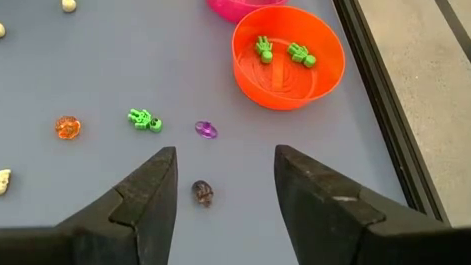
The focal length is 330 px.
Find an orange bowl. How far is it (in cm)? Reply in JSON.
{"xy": [289, 58], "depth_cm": 38.0}
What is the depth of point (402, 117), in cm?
34.6
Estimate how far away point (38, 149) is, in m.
0.31
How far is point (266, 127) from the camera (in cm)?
34.3
